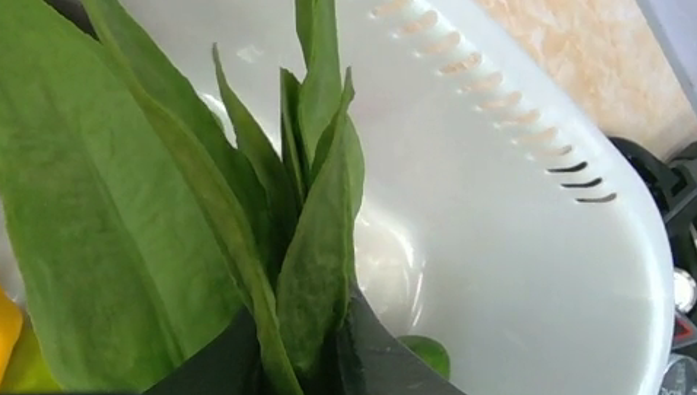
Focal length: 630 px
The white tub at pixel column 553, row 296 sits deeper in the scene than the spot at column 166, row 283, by 0.192 m.
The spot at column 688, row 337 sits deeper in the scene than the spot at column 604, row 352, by 0.158 m.
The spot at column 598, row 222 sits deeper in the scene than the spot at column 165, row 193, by 0.151 m.
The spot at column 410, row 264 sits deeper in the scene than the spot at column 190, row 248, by 0.266 m.
